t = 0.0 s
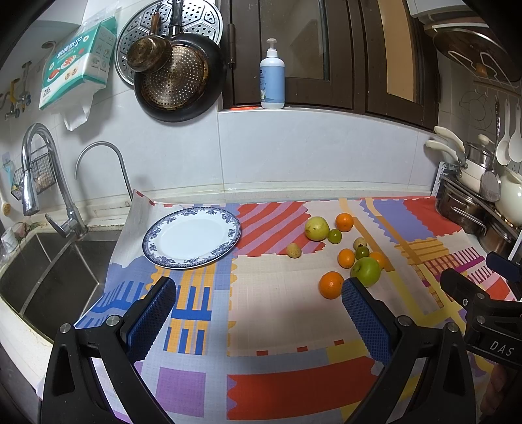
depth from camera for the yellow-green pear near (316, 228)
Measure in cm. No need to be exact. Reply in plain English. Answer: Measured from the camera, the yellow-green pear near (316, 228) is 38 cm away.
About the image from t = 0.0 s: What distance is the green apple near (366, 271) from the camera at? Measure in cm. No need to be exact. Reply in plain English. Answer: Seen from the camera, the green apple near (366, 271) lies at a depth of 27 cm.
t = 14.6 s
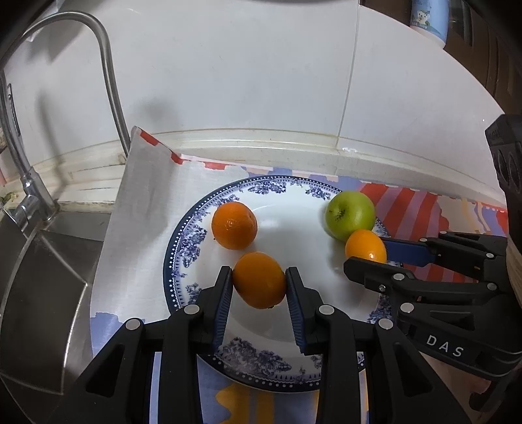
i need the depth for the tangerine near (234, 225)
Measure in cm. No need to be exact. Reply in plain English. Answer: The range from the camera to the tangerine near (234, 225) is 16 cm.
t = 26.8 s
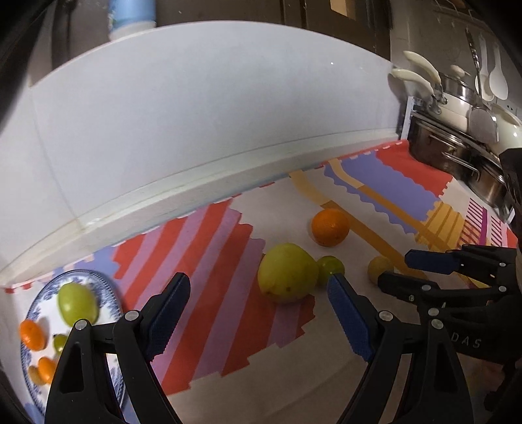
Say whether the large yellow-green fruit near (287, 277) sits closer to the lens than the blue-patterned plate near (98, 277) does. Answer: Yes.
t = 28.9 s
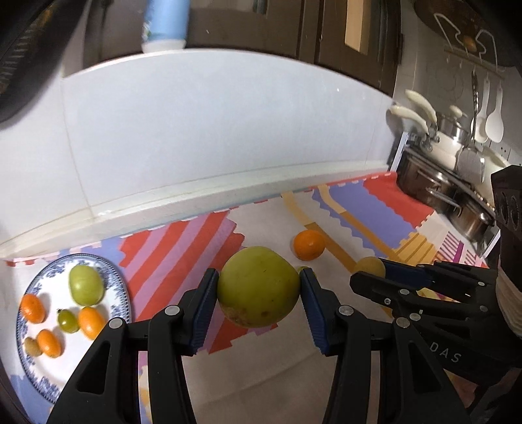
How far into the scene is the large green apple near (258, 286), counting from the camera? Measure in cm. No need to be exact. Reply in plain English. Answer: The distance from the camera to the large green apple near (258, 286) is 10 cm.
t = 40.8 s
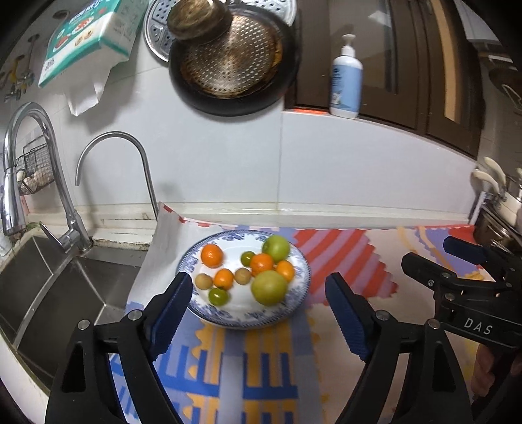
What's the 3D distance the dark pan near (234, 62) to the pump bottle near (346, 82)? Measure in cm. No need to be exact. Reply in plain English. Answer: A string stretched from the dark pan near (234, 62) to the pump bottle near (346, 82) would measure 21 cm.
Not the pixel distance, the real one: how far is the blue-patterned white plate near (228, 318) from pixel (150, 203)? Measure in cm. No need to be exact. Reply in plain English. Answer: The blue-patterned white plate near (228, 318) and pixel (150, 203) are 32 cm apart.
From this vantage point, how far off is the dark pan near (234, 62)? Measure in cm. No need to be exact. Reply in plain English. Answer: The camera is separated from the dark pan near (234, 62) by 23 cm.
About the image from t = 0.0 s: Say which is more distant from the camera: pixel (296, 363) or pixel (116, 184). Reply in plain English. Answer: Between pixel (116, 184) and pixel (296, 363), the one that lies farther from the camera is pixel (116, 184).
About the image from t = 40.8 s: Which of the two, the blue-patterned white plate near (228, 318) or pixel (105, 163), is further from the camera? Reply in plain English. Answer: Of the pair the blue-patterned white plate near (228, 318) and pixel (105, 163), the one farther out is pixel (105, 163).
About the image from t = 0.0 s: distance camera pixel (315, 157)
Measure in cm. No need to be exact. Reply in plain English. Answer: The z-distance from the camera to pixel (315, 157) is 48 cm.
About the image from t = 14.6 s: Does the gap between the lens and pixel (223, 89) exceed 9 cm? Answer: Yes.
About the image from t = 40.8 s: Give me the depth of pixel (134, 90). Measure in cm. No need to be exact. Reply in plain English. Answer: The distance between the lens and pixel (134, 90) is 28 cm.
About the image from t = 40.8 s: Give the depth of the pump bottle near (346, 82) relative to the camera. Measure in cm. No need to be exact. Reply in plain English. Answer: From where the picture was taken, the pump bottle near (346, 82) is about 28 cm away.
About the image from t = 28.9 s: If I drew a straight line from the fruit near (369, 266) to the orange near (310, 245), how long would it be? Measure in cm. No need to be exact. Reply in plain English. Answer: The actual distance between the fruit near (369, 266) and the orange near (310, 245) is close to 10 cm.
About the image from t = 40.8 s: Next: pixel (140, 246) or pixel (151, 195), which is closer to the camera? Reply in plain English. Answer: Comparing pixel (140, 246) and pixel (151, 195), the smaller distance from the camera belongs to pixel (151, 195).
